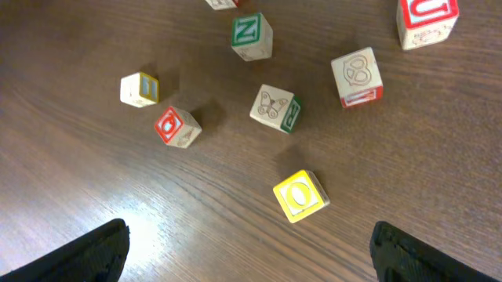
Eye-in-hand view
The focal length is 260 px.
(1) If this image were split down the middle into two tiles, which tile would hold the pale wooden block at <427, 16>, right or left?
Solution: Right.
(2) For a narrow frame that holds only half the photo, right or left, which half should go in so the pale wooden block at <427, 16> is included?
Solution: Right.
